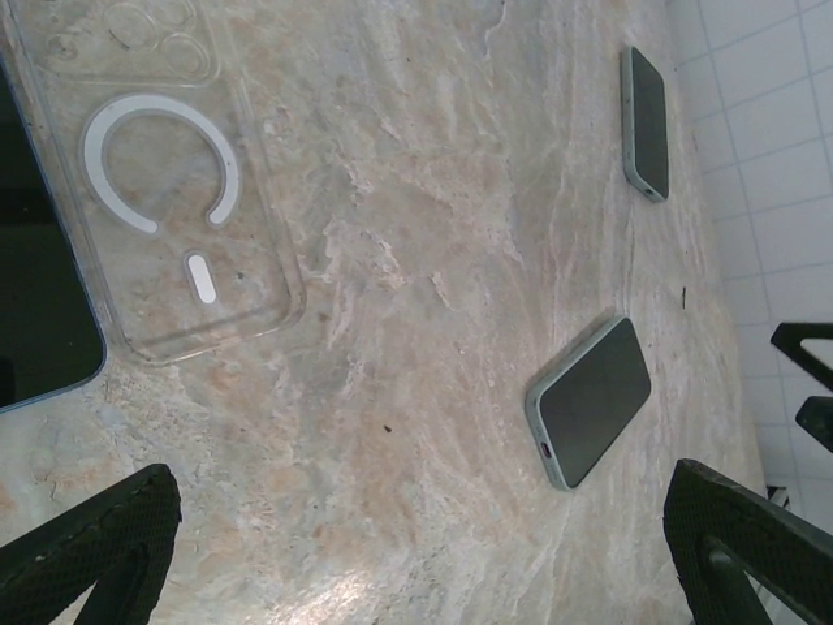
### sideways + vertical offset from gripper axis to the dark phone at <39, 274>
A) 12 cm to the left; 1 cm up B) 12 cm to the right; 1 cm up
A

### If the gripper moves 4 cm in the direction it points, is it still short of the dark phone at <39, 274>, or not?
A) No B) Yes
B

